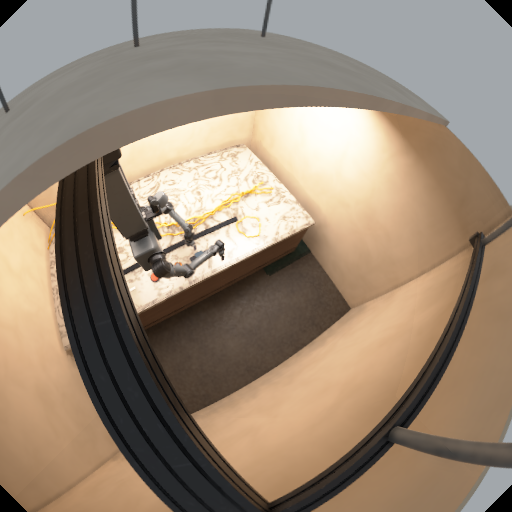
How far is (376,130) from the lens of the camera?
1.39 meters

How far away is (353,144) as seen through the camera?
1691 millimetres

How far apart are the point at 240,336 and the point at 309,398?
5.337 ft

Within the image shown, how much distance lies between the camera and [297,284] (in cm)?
297.2

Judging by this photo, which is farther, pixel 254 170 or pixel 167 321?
pixel 254 170

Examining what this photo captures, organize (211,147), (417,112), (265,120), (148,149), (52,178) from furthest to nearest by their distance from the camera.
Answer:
1. (211,147)
2. (265,120)
3. (148,149)
4. (417,112)
5. (52,178)

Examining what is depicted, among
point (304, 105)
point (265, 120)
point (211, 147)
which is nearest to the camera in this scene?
point (304, 105)

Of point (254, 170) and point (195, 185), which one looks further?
point (254, 170)

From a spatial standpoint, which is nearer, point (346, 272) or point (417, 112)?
point (417, 112)

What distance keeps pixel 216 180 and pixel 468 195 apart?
2.78 m

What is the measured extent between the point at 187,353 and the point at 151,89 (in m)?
2.71

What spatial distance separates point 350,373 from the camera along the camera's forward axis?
100.6 cm

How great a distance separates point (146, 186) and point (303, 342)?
3.02m

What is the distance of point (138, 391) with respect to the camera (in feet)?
0.67

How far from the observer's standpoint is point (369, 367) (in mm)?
912

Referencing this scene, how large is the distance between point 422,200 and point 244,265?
2.02m

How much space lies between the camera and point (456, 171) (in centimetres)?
93.6

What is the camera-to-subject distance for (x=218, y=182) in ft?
8.52

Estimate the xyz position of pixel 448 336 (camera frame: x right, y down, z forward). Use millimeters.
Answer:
(457, 191, 312)

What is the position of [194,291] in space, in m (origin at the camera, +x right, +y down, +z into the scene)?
(-0.691, 0.399, 2.231)

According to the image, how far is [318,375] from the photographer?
1.30 metres

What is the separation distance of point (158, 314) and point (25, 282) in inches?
66.13

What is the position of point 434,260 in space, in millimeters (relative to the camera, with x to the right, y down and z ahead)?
(1665, 42, 1425)
